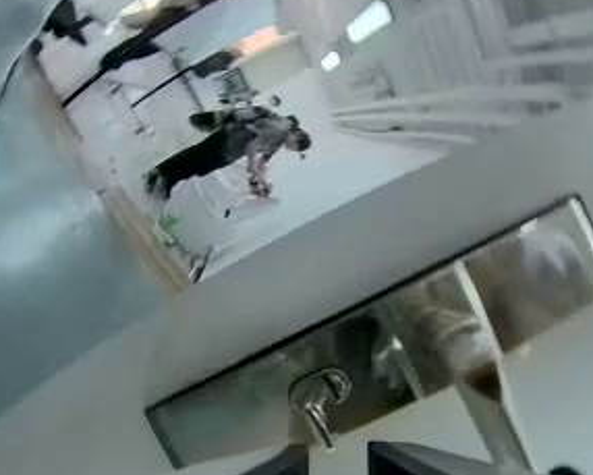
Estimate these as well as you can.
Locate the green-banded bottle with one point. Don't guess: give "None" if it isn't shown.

None

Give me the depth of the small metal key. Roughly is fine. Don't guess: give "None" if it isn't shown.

~17 cm.

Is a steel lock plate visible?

Yes.

